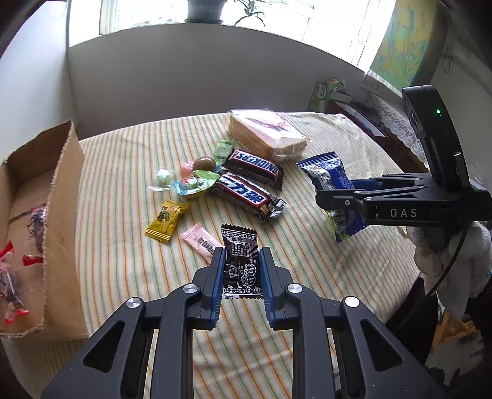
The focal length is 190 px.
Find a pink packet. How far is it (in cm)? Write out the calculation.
Location: (195, 236)
Opposite edges: (194, 249), (209, 233)
Size in the image = √((209 − 194)² + (249 − 233)²) = 22 px
Actual size ≈ 2.0 cm
Depth = focal length × actual size / size in the image = 190 × 2.0 / 22 = 17.3 cm
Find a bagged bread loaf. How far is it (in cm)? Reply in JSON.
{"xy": [260, 130], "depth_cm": 24.3}
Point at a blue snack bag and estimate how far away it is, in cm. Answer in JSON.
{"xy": [325, 171], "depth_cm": 18.4}
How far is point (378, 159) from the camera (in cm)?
34.5
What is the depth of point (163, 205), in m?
0.183
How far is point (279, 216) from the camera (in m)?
0.204
